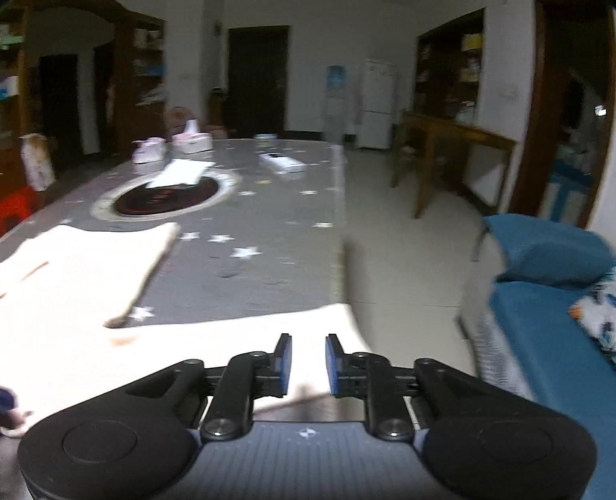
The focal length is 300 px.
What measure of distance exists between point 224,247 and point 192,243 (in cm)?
4.7

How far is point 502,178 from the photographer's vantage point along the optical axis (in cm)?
201.0

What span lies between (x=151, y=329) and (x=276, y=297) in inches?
4.86

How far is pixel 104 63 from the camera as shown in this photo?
315.1 centimetres

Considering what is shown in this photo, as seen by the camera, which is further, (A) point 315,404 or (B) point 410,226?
(B) point 410,226

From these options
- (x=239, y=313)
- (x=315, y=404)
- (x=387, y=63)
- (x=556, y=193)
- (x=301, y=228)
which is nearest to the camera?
(x=315, y=404)

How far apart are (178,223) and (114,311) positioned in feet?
0.692

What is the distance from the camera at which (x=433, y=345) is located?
109.9 cm

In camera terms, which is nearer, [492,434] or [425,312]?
[492,434]

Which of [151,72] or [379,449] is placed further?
[151,72]

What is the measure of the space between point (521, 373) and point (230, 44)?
536.9 centimetres

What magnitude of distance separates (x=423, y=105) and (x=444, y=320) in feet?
12.663

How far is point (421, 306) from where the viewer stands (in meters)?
1.314

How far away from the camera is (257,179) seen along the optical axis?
610 millimetres

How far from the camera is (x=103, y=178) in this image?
2.217 feet

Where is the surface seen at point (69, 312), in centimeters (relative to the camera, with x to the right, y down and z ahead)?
(-24.9, 6.0, 22.9)

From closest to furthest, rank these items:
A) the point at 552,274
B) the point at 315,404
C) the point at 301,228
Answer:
the point at 315,404
the point at 301,228
the point at 552,274

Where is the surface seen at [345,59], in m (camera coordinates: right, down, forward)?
(0.602, -3.084, 4.036)

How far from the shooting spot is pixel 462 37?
7.871ft

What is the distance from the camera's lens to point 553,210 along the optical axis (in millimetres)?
2028

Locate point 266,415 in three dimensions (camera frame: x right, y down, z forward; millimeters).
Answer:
(-28, 111, 177)

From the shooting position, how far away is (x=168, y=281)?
0.977ft

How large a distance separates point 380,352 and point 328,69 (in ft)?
14.874
